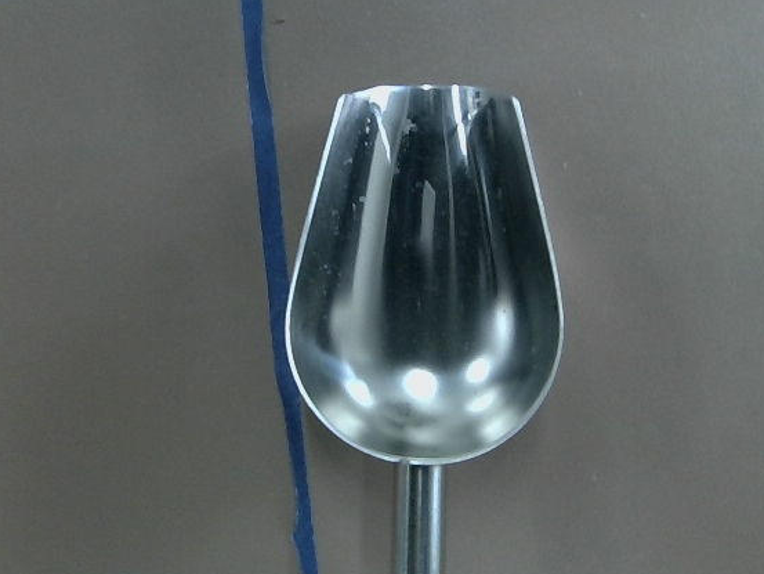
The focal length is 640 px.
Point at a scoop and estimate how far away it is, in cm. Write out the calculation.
Pixel: (426, 313)
Endpoints: (286, 334), (561, 334)
Size in pixels = 561 - 286 = 275 px
Physical size ≈ 10.3 cm
Depth = focal length × physical size / size in pixels = 640 × 10.3 / 275 = 24.0 cm
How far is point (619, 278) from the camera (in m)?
0.26
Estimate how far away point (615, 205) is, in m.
0.27
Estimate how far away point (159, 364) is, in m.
0.28
